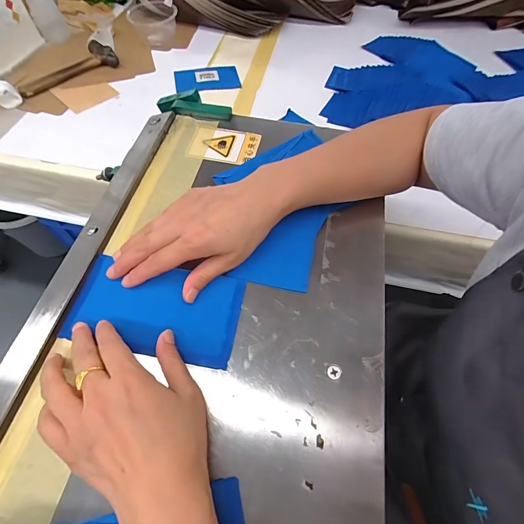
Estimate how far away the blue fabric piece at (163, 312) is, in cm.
28.8
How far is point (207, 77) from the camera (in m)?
0.681
